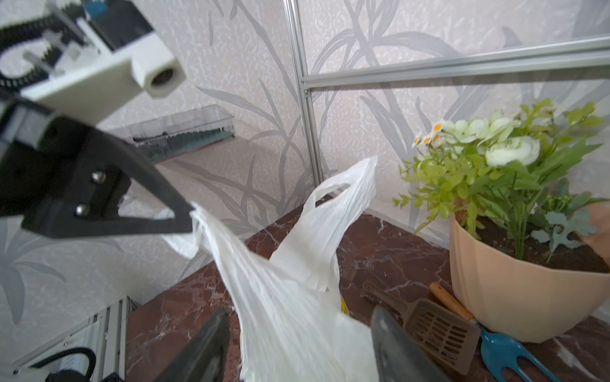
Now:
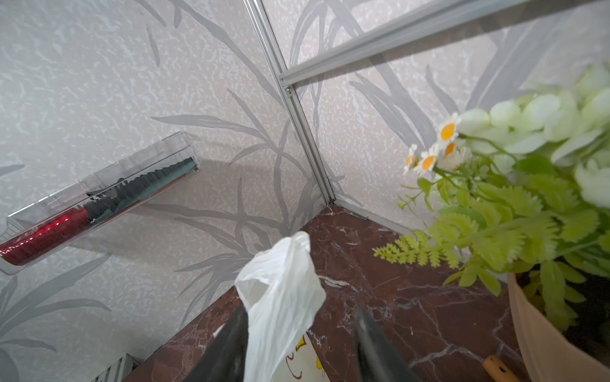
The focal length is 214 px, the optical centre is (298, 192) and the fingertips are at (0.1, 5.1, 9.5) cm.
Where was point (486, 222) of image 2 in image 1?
[450, 169]
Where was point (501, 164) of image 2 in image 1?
[457, 149]
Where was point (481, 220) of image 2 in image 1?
[447, 169]
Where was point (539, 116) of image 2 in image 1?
[475, 128]
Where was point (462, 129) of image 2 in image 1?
[443, 127]
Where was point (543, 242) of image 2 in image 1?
[471, 176]
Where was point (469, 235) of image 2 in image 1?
[442, 173]
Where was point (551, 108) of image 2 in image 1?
[480, 125]
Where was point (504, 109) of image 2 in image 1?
[461, 123]
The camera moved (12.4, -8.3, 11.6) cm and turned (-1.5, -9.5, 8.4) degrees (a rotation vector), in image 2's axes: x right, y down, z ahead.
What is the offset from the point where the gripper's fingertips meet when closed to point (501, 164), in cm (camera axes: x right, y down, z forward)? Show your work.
Match in image 1: (457, 149)
Lens distortion: small, but non-square pixels can throw off triangulation
Depth ≈ 14.6 cm
Right of the camera = (x - centre x) * depth / focal length = (501 - 298) * 14.6 / 214 = 13.8 cm
Down from the camera = (y - centre y) * depth / focal length = (164 - 192) * 14.6 / 214 = -1.9 cm
From the fingertips = (right, down, depth) - fingertips = (13.8, -1.9, 14.6) - (0.1, 5.1, 9.5) = (13.7, -7.0, 5.1) cm
Between the fingers? no
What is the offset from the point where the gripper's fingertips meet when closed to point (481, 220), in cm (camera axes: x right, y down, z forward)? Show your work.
Match in image 1: (447, 169)
Lens distortion: small
Corrected for the turn = (447, 169) rotated by (1.5, 9.5, -8.4) degrees = (501, 132)
Shift in y = 132 - 220 = -88 px
Pixels from centre = 132 - 192 = -60 px
Depth = (focal length * move down - pixels from centre * move ahead) / shift = (214 * (-8.3) - (-60) * 11.6) / (-88) = (-1776.2 - (-696)) / (-88) = -1080.2 / (-88) = 12.3 cm
Right of the camera = (x - centre x) * depth / focal length = (481 - 298) * 12.3 / 214 = 10.5 cm
Down from the camera = (y - centre y) * depth / focal length = (220 - 192) * 12.3 / 214 = 1.6 cm
From the fingertips = (right, down, depth) - fingertips = (10.5, 1.6, 12.3) - (0.1, 5.1, 9.5) = (10.4, -3.5, 2.8) cm
Between the fingers? no
